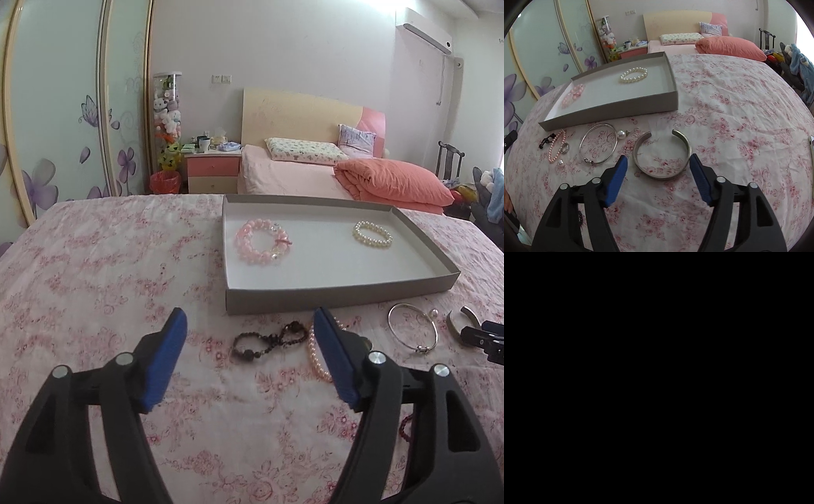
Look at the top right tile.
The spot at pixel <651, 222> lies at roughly 0.09 m from the camera.
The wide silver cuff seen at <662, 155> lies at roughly 0.14 m from the camera.
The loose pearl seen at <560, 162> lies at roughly 0.14 m from the camera.
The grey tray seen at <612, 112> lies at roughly 0.17 m from the camera.
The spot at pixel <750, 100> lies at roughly 0.17 m from the camera.
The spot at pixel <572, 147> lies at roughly 0.16 m from the camera.
